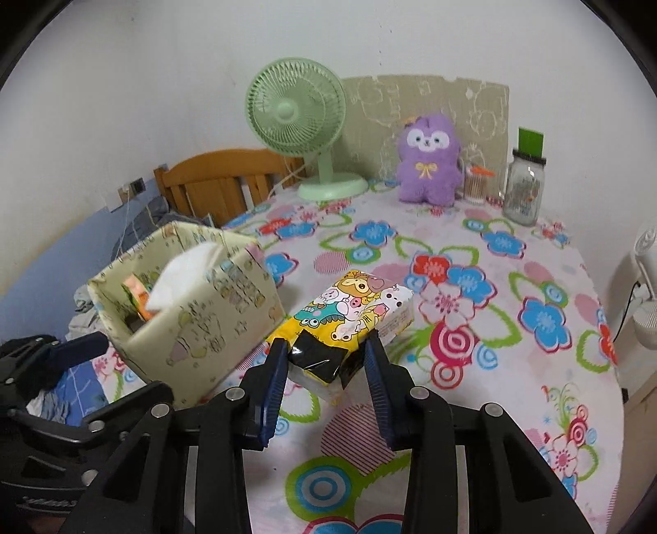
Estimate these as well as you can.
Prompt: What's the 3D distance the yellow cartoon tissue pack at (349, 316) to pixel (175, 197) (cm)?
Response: 135.9 cm

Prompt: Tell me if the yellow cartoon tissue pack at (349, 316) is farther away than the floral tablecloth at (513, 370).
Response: no

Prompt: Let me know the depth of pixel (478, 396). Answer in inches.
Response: 6.6 in

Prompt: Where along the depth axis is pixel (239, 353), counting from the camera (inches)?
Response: 8.7 in

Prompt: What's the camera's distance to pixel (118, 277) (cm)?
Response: 24.8 cm

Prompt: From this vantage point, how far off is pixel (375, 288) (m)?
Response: 0.145 m

